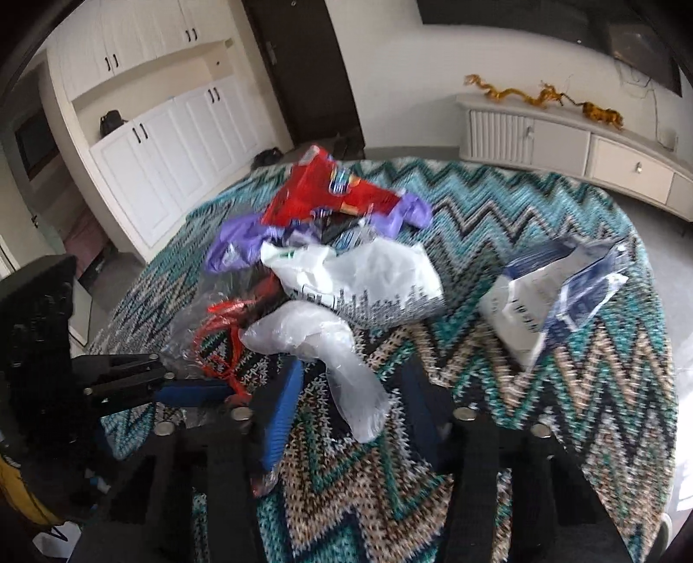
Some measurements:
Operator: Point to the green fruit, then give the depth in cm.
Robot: not found
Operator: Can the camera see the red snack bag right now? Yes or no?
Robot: yes
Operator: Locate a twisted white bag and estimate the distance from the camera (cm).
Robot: (x=329, y=347), 13.3 cm
